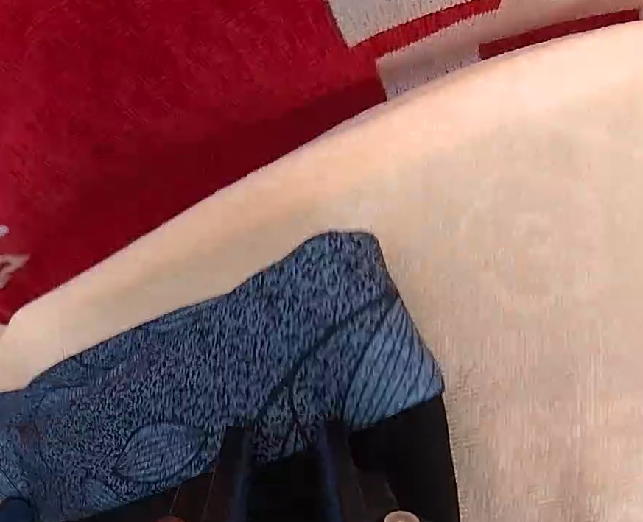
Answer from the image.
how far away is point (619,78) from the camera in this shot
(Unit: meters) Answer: 0.118 meters.
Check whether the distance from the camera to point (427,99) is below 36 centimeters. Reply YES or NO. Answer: YES.
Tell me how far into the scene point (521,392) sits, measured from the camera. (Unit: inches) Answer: 4.3 inches.
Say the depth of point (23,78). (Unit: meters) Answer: 0.122 meters.
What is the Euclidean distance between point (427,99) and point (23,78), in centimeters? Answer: 13.8 centimeters.
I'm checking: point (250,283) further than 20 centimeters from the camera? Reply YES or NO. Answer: NO.
